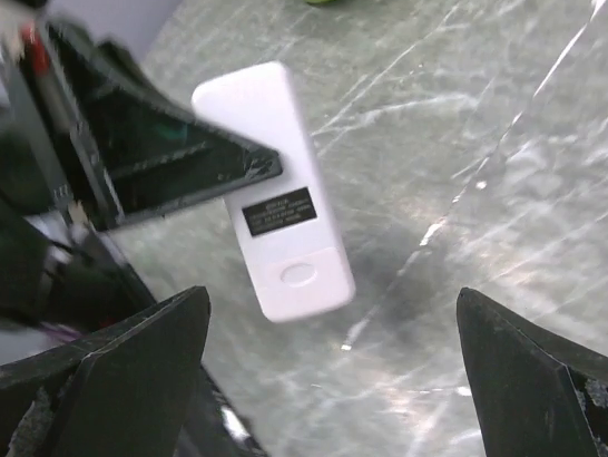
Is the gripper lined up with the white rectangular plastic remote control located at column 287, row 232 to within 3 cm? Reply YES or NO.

NO

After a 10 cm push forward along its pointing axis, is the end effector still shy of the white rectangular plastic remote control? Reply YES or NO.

NO

